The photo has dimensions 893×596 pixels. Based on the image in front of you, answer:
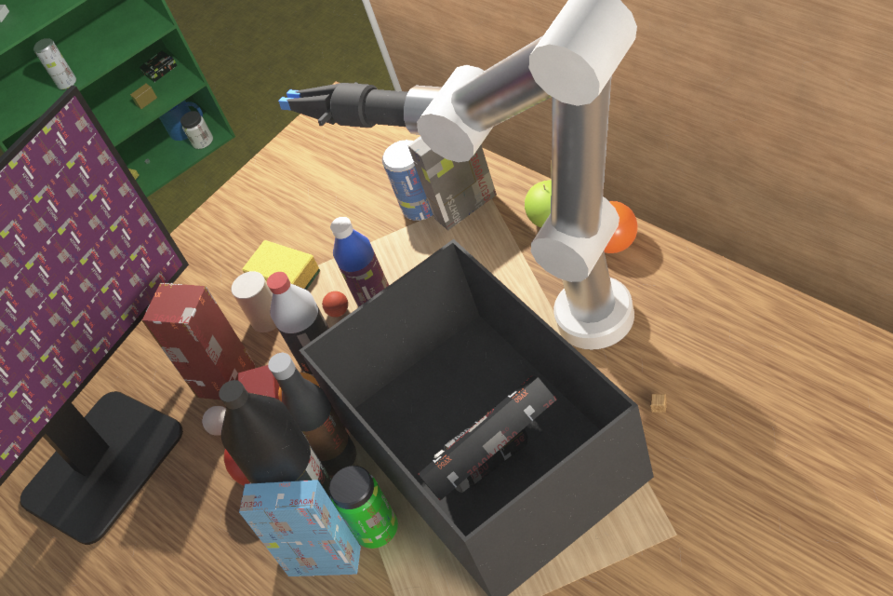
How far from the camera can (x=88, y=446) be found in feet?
5.797

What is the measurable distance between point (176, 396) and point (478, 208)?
1.806 ft

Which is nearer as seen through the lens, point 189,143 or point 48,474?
point 48,474

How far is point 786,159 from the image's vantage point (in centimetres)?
173.0

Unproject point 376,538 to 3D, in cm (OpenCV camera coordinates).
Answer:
(-9.1, 31.0, 157.5)

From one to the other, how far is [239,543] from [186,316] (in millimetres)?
317

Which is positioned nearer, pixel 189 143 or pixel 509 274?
pixel 509 274

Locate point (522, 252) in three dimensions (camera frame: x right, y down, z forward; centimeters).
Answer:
(11.5, -6.9, 185.5)

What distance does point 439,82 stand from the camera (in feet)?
7.391

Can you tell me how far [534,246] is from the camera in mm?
1586

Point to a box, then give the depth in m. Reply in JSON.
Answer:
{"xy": [196, 337], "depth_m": 1.684}

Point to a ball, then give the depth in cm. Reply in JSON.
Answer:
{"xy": [335, 304], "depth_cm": 183.3}

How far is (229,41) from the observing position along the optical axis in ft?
12.631

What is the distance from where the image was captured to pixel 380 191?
79.19 inches

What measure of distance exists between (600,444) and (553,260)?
0.271m

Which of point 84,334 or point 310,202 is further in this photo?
point 310,202

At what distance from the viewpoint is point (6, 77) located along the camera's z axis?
10.750 feet

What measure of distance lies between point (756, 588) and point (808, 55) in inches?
26.22

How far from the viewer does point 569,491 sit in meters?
1.457
